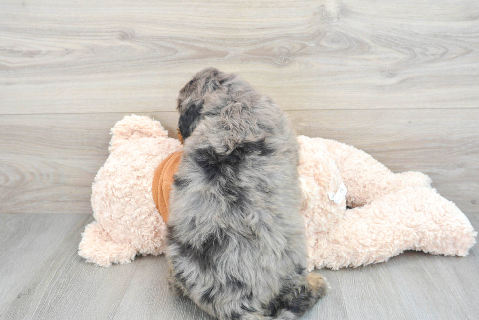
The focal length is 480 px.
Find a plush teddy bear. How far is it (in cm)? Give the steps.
Pixel: (322, 203)
Edges: (93, 188), (466, 218)
Apparent size = √((466 - 93)² + (218 - 188)²) = 374 px
True size ≈ 54.0 cm
Distance from the camera = focal length × true size / apparent size = 480 × 54.0 / 374 = 69.3 cm
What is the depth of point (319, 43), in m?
0.728
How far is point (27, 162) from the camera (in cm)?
81.2
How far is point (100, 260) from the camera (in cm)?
69.0
